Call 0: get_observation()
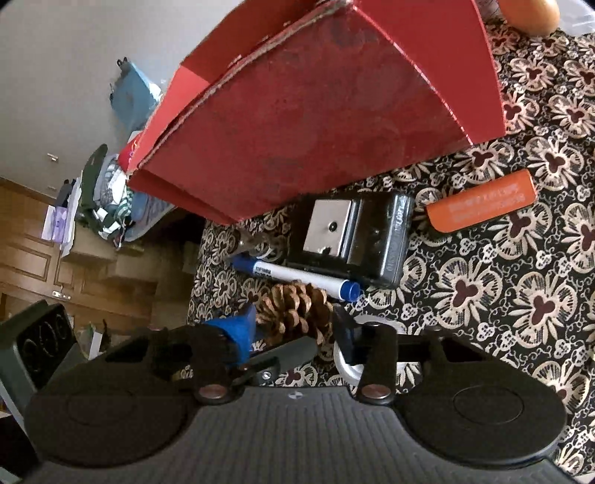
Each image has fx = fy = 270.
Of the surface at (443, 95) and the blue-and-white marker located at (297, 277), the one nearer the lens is the surface at (443, 95).
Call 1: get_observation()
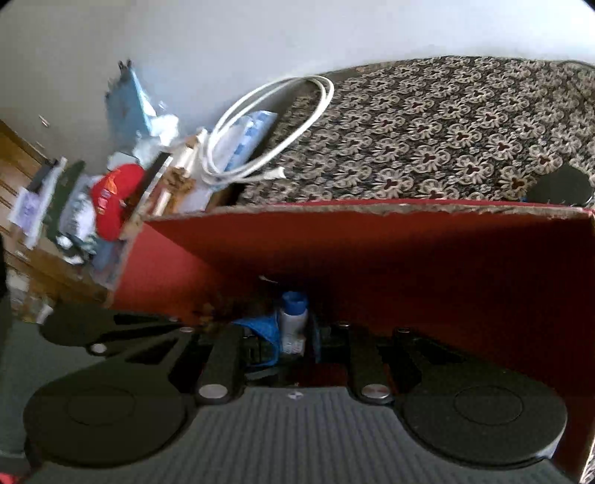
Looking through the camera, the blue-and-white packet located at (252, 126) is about 0.49 meters away.
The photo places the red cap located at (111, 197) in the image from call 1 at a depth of 0.54 meters.
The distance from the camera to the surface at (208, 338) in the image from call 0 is 0.08 meters.
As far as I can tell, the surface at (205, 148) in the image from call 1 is 0.52 meters from the camera.
